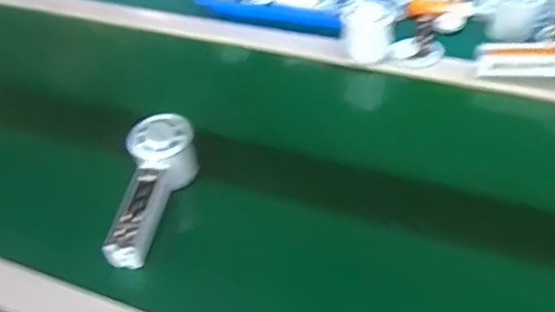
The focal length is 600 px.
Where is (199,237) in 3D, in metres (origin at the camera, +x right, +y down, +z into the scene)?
(-0.080, 0.084, 0.620)

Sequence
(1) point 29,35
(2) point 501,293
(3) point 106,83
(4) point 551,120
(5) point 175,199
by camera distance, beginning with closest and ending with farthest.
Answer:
(2) point 501,293
(5) point 175,199
(4) point 551,120
(1) point 29,35
(3) point 106,83

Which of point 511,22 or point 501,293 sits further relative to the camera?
point 511,22

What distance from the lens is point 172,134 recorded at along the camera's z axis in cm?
59.5

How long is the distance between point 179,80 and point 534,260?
35.10 inches

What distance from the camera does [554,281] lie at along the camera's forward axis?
1.772 ft

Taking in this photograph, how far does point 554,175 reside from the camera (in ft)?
2.52

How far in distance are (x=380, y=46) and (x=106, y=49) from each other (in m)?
0.65

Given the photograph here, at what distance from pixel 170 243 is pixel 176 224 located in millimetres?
20

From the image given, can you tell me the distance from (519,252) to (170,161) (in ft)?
1.08

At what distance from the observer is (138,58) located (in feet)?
4.11

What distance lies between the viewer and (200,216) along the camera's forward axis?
620mm

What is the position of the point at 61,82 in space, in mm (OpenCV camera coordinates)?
(-458, -157, 1267)

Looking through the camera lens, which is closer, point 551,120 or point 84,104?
point 551,120

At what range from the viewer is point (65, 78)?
125.9cm

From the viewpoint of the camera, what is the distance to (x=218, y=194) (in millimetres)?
619

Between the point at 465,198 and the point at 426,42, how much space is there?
0.850 ft

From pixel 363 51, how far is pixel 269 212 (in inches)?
10.04

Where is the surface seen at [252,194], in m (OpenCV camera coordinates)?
(-0.026, 0.040, 0.619)

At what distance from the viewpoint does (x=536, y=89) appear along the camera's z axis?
689 millimetres

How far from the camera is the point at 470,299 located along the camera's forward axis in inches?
22.04

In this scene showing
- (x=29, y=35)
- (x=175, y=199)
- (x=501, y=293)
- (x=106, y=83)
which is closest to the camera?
(x=501, y=293)

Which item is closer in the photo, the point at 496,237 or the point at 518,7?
the point at 496,237
